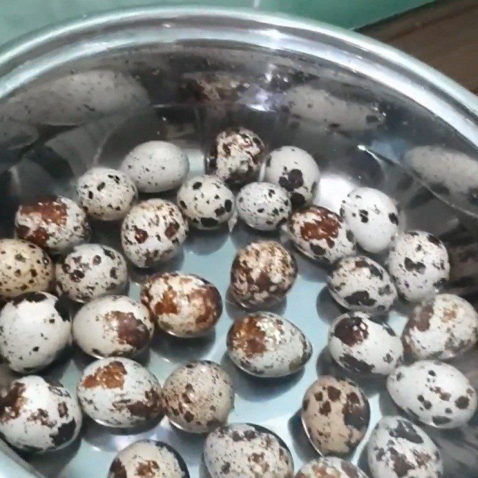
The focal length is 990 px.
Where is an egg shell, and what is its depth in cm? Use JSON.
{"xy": [119, 393], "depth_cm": 37.0}
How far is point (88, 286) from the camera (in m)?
0.402
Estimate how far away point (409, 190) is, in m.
0.468
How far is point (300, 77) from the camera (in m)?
0.449
